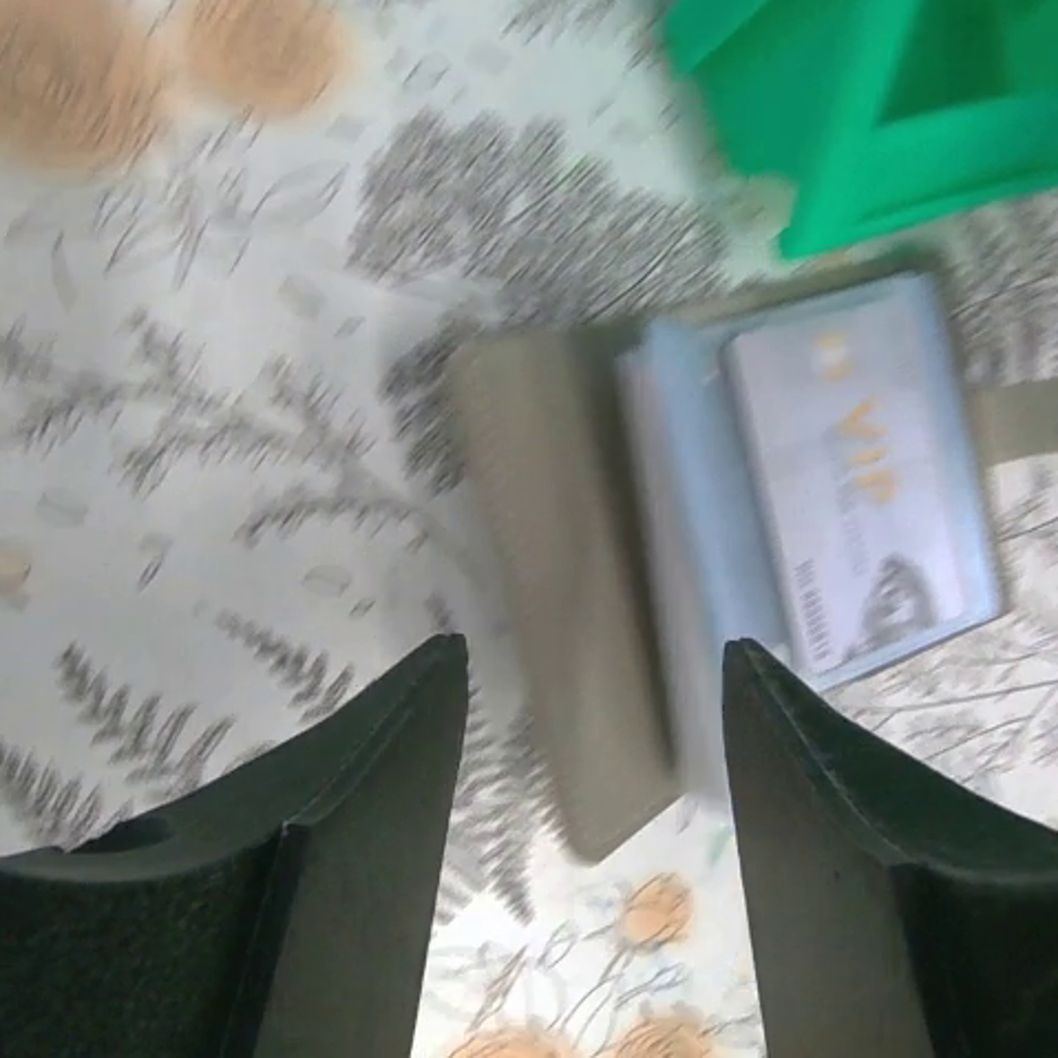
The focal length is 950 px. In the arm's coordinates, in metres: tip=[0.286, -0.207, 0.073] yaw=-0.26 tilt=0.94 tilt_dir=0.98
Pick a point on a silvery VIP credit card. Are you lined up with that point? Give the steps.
Silvery VIP credit card: at (855, 429)
Going straight down, the gripper lands at: (475, 622)
Gap right in the image ~ 0.093 m
Gap up in the image ~ 0.047 m
Image right, in the arm's axes = (cos(yaw), sin(yaw)) = (cos(-0.26), sin(-0.26)) = (0.966, -0.257)
Image up, in the arm's axes = (-sin(yaw), cos(yaw)) = (0.257, 0.966)
Move = gap right * image right + gap up * image up = 0.093 * (0.966, -0.257) + 0.047 * (0.257, 0.966) = (0.102, 0.022) m
Goal = tip + move = (0.286, -0.207) + (0.102, 0.022) = (0.388, -0.185) m
Length of the move = sqrt(0.102**2 + 0.022**2) = 0.104 m
Lined up (within 0.02 m)? 0.104 >= 0.02, so no
